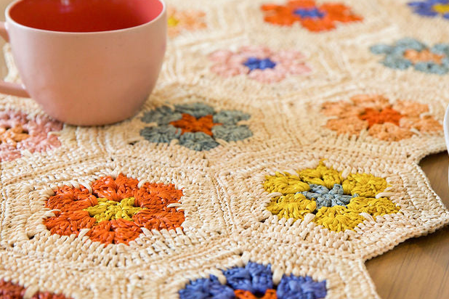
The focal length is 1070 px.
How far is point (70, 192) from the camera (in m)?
0.590
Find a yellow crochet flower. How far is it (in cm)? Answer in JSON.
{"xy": [328, 196], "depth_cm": 59.1}
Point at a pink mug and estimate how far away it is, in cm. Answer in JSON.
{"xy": [80, 50], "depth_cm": 62.0}
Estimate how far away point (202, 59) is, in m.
0.755
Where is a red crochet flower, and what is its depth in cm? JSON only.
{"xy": [114, 209], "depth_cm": 57.5}
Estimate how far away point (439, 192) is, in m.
0.599
